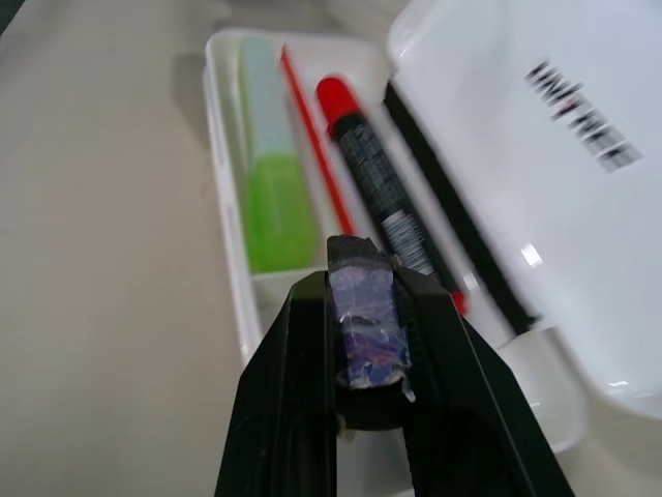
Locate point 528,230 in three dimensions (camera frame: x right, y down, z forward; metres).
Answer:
(0.080, -0.007, 0.159)

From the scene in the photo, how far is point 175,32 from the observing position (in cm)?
24.8

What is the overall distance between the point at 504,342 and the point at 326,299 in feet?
0.31

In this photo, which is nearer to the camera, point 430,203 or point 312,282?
point 312,282

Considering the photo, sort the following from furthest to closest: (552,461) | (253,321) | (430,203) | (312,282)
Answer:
(430,203) > (253,321) > (312,282) > (552,461)

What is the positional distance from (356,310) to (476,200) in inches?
4.85

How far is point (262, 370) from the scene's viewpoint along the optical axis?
64 millimetres

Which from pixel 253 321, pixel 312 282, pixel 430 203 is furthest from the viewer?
pixel 430 203

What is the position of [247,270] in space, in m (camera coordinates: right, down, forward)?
(-0.028, 0.008, 0.148)

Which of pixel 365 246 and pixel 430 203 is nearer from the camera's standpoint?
pixel 365 246

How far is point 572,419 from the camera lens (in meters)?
0.13

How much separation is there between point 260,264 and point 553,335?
0.11m

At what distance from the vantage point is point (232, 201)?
163 millimetres

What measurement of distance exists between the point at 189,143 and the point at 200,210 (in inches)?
1.72

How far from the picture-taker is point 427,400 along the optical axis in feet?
0.20

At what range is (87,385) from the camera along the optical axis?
11.9 cm

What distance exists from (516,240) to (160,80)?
0.634ft

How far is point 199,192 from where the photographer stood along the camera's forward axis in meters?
0.17

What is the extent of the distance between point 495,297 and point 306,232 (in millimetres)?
75

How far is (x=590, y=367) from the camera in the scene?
0.452 feet

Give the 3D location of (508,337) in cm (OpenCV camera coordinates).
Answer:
(6.5, 3.2, 14.5)

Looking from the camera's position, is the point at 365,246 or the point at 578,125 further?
the point at 578,125

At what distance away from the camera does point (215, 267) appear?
0.15m
